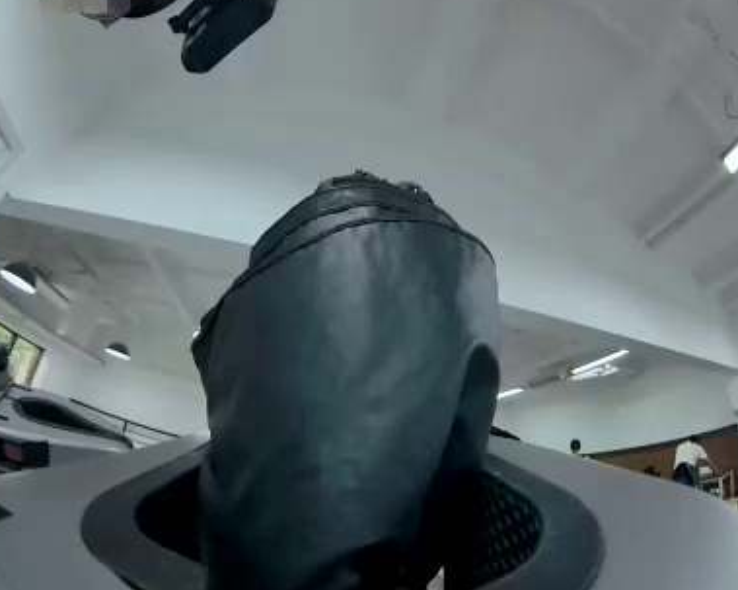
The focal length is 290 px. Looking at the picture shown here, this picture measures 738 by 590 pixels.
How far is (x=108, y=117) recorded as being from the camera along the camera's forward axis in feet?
4.821

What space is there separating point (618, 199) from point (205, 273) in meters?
5.489

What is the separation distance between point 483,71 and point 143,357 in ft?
25.972

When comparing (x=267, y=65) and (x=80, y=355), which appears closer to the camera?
(x=267, y=65)

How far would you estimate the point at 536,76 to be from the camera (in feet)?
5.869

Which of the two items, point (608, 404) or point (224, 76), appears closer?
point (224, 76)

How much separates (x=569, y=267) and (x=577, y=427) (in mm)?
5467

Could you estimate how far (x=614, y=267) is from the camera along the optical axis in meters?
2.275

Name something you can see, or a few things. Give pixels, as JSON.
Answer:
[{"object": "black leather bag", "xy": [347, 407]}]

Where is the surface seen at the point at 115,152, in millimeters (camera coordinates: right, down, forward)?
(-1581, -891, 1371)

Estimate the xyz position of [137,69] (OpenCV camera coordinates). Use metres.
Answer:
(-1.778, -1.761, 1.548)

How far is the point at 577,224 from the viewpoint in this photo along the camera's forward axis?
236.4 cm

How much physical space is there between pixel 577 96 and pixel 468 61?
94.0 centimetres

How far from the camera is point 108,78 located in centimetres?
151.9

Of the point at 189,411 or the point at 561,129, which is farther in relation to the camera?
the point at 189,411

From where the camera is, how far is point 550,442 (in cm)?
590.0

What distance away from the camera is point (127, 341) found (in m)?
5.618

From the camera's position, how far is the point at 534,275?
183.5cm
